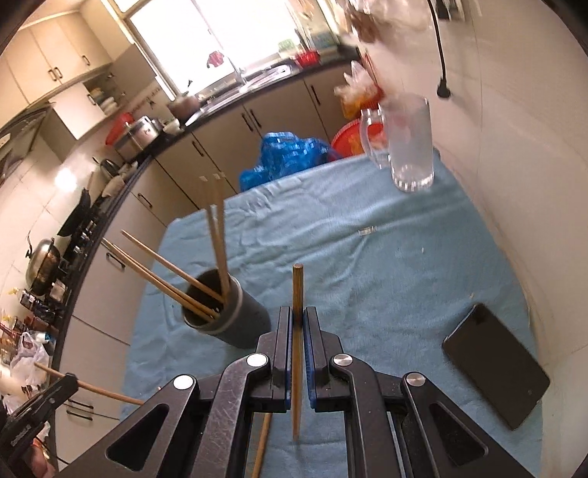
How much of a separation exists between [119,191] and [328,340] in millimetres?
1524

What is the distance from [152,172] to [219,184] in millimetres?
1478

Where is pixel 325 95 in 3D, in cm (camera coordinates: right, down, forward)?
(17.6, -80.7, 113.7)

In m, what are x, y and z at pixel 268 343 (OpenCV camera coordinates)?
(-0.011, 0.043, 0.090)

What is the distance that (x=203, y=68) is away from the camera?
1432 millimetres

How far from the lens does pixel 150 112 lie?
5.008ft

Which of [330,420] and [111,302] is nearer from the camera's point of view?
[330,420]

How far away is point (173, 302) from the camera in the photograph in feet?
1.393

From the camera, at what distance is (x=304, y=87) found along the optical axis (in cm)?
110.6

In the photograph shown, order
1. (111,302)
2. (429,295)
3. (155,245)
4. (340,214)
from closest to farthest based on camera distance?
(429,295)
(340,214)
(111,302)
(155,245)

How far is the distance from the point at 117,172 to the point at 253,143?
108.4 cm

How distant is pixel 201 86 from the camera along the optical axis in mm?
1551

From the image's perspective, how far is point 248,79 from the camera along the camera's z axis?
1417mm

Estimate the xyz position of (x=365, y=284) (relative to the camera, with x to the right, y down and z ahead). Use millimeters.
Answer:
(96, 60, 303)

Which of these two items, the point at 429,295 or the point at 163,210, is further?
the point at 163,210

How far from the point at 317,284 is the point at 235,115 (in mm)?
1239

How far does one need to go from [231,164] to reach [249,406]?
1565 millimetres

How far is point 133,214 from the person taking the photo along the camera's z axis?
112.1cm

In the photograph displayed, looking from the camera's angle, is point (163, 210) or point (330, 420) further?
point (163, 210)

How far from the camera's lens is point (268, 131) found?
51.68 inches

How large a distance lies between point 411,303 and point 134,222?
1.370 m

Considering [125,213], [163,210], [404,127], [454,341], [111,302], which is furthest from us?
[163,210]

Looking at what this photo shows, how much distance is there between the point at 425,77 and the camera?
0.468 metres
